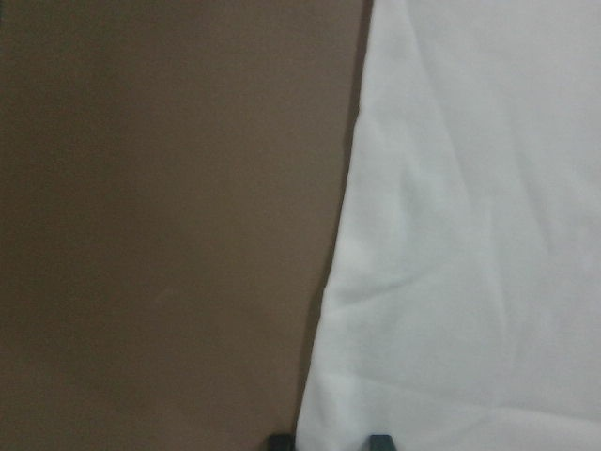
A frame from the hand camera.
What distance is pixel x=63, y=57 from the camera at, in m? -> The camera sees pixel x=63, y=57 at a depth of 0.135 m.
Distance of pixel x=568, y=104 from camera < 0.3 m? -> Yes
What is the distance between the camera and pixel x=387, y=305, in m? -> Along the camera's viewing axis, pixel x=387, y=305 is 0.145 m out.
